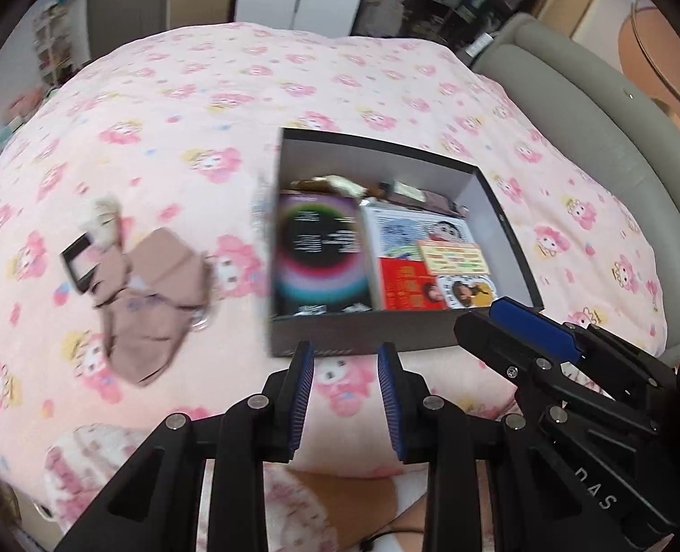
[request] From the camera, how far is the surface at <427, 238>? Round it.
[reply] 0.35m
[request] From the camera, how far is the brown cloth pouch near <151, 293>? Round it.
[reply] 0.25m
[request] From the camera, how far is the surface at <426, 204>? Round it.
[reply] 0.38m
[request] From the camera, how far is the dark open box near <390, 333>? Round it.
[reply] 0.25m
[request] From the camera, how far is the pink flower-print cover near <210, 100>? Round it.
[reply] 0.45m
[request] From the camera, how far is the surface at <366, 432>? Round it.
[reply] 0.26m
[request] Need the farther of the surface at <373, 329> and the surface at <260, 329> from the camera.
[reply] the surface at <260, 329>
